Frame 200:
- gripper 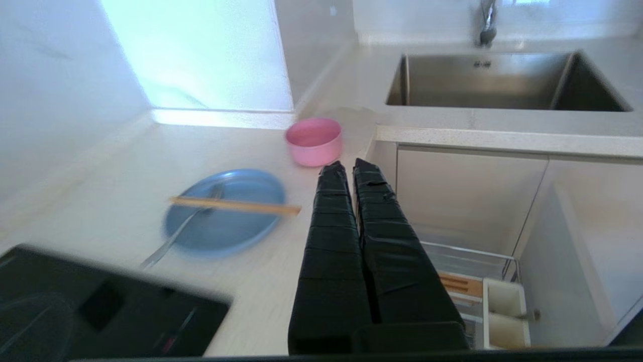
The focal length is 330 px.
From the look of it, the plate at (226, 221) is 56 centimeters from the camera.
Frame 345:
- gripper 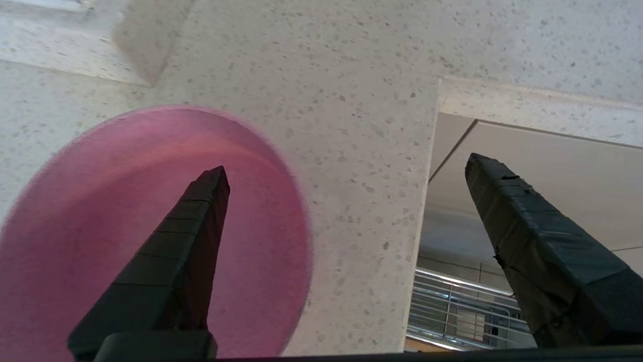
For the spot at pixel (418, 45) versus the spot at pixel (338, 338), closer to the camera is the spot at pixel (338, 338).
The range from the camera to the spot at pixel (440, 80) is 21 centimeters.
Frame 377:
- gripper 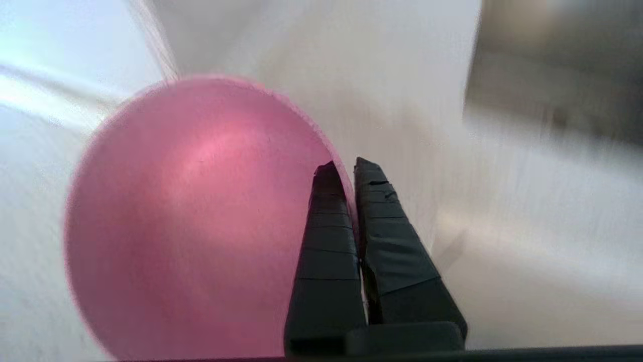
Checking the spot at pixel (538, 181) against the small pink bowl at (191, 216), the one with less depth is the small pink bowl at (191, 216).
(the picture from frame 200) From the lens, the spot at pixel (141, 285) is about 47 centimeters away.
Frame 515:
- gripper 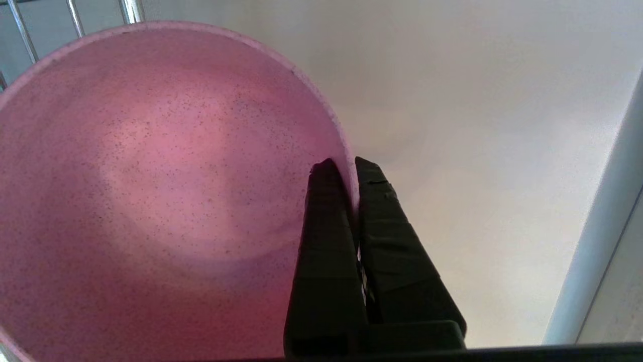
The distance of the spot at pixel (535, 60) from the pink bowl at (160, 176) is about 19 centimeters.
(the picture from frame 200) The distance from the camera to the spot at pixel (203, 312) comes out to 42 centimeters.
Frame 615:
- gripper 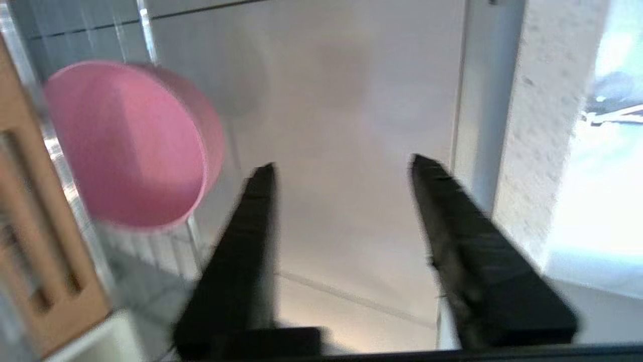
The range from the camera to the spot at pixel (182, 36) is 35 centimeters.
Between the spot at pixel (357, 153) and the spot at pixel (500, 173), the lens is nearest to the spot at pixel (500, 173).
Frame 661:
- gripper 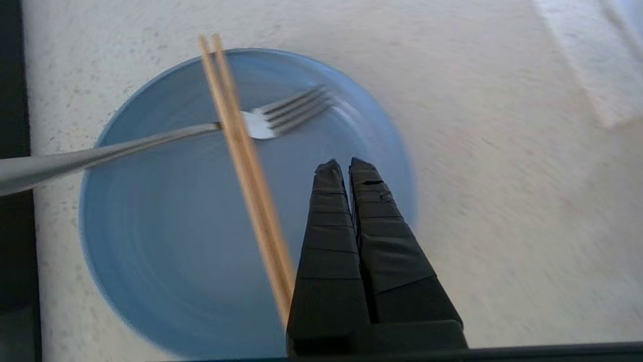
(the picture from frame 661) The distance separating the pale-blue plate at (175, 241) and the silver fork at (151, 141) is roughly 7 centimeters.
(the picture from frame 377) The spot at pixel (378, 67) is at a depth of 34 centimeters.
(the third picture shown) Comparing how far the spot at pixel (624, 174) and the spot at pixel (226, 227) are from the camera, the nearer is the spot at pixel (226, 227).
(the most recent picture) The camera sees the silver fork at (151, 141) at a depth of 22 centimeters.
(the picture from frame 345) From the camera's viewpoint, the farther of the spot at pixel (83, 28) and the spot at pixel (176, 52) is the spot at pixel (176, 52).
